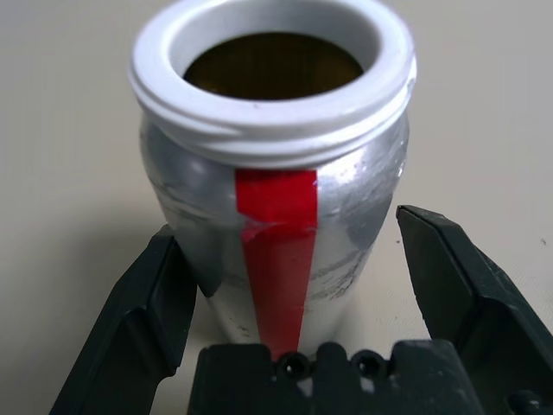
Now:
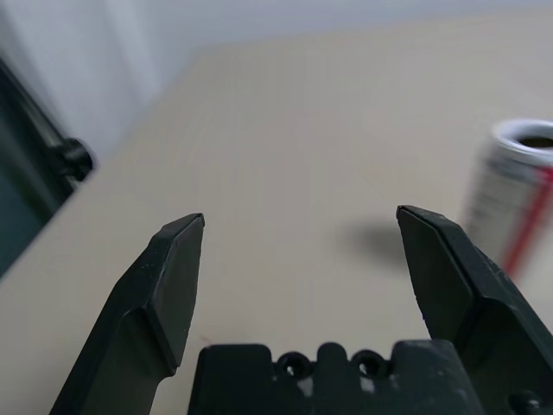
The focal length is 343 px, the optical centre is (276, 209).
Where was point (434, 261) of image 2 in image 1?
on the gripper
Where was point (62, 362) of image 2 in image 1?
out of view
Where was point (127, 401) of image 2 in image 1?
on the gripper
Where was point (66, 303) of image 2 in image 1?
out of view
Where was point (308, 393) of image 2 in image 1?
on the gripper
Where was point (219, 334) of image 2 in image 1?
out of view
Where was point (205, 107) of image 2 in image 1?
out of view
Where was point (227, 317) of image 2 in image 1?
out of view
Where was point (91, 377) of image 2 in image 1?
on the gripper
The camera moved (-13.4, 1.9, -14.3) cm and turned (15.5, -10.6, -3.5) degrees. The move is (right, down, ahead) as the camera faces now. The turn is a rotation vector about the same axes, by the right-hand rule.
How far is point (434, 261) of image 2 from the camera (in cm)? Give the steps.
Same point in image 1: it moves with the camera, so can't triangulate
Estimated depth ≈ 9.5 cm
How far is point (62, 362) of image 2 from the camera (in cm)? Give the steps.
Same point in image 1: out of view, so can't triangulate
Estimated depth ≈ 23.8 cm
